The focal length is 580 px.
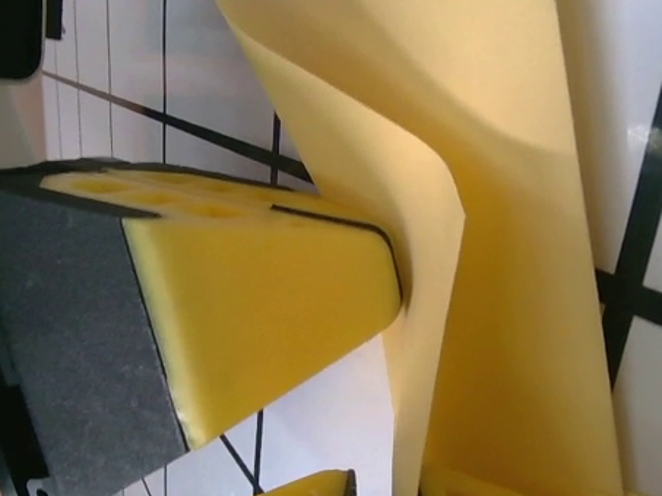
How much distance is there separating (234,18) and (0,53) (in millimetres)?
53

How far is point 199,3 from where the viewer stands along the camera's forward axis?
0.620ft

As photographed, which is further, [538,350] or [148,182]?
[148,182]

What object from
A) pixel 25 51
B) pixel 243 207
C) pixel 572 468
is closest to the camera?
pixel 572 468

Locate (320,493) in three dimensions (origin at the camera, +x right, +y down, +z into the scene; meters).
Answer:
(-0.001, 0.034, 0.077)

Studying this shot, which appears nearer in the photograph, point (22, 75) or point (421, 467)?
point (421, 467)

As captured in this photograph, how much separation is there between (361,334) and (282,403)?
73 millimetres

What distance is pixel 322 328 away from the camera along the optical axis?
88 mm

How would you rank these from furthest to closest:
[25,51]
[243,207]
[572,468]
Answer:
1. [25,51]
2. [243,207]
3. [572,468]

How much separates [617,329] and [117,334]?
0.215 feet

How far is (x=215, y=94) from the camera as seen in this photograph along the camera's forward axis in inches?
7.19

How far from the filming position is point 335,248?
0.089 meters

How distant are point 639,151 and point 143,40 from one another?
0.745ft

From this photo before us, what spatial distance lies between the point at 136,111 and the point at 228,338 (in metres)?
0.216

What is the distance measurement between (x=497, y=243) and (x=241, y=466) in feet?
0.452

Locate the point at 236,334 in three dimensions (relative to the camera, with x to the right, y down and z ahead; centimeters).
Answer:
(-1.3, 1.2, 7.9)

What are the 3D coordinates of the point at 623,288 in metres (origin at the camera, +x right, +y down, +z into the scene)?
(0.036, 0.005, 0.069)

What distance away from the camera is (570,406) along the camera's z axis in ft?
0.242

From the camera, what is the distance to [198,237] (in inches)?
3.00

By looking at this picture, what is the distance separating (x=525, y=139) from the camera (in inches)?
3.03

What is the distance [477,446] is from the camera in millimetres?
89

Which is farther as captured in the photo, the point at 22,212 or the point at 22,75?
the point at 22,75

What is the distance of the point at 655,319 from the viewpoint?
0.214 ft
